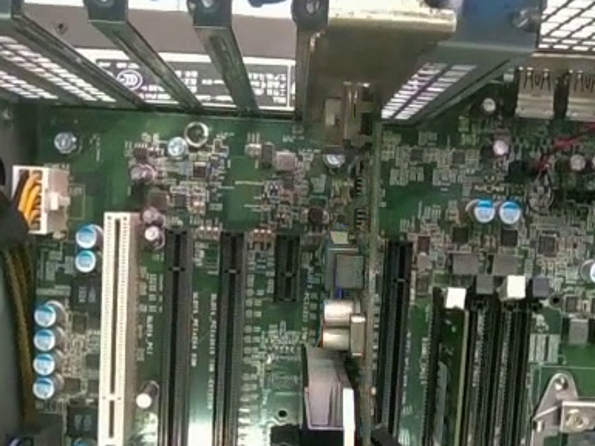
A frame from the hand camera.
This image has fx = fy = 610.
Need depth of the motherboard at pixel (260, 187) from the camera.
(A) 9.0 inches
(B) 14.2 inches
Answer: A
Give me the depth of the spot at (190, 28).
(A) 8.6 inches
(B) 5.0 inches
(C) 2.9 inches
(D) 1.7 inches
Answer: B
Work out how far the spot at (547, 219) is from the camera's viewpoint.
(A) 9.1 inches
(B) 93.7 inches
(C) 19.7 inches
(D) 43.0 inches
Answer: A
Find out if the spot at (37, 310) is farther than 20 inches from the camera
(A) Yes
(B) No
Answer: B
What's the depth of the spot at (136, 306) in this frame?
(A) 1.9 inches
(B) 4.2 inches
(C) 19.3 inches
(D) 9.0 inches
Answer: D
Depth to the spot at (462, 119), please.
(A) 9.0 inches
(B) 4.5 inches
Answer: A
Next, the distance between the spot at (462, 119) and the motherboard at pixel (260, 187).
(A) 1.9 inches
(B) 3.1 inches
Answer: B
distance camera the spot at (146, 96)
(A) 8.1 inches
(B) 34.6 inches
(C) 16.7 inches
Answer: A
